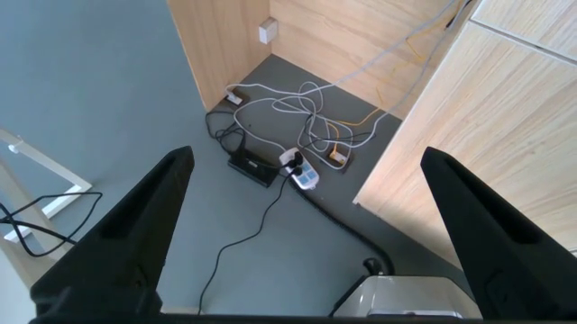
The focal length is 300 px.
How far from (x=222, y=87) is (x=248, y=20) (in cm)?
27.4

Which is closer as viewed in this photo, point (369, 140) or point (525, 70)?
point (525, 70)

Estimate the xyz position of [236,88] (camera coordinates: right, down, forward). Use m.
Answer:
(-0.226, -0.334, 1.287)

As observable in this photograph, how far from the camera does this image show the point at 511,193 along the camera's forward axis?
0.64 metres

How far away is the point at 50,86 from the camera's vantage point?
1.27 metres

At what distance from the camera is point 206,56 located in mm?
1074

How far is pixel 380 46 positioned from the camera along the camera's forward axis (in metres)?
1.06

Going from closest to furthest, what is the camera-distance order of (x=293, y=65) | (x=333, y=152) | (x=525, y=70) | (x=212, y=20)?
(x=525, y=70) → (x=212, y=20) → (x=333, y=152) → (x=293, y=65)

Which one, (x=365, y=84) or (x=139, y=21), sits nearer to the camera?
(x=365, y=84)

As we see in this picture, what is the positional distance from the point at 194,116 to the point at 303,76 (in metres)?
0.49

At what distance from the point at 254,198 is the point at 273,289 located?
1.025ft

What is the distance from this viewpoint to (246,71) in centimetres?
130.0

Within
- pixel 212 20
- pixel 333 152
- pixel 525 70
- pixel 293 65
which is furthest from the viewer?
pixel 293 65

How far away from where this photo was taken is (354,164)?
3.782 ft

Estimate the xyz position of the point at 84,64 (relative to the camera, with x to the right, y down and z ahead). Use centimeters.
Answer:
(-90.8, -45.6, 133.4)

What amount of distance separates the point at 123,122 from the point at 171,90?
0.24 meters

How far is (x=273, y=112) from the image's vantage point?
123.7cm

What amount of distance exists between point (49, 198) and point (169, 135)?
1.490 ft

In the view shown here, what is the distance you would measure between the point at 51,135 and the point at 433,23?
4.609ft

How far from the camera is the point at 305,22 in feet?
3.82

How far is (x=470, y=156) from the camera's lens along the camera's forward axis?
62.7cm

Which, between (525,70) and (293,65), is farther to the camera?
(293,65)

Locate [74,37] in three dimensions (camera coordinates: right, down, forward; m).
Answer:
(-1.002, -0.605, 1.405)
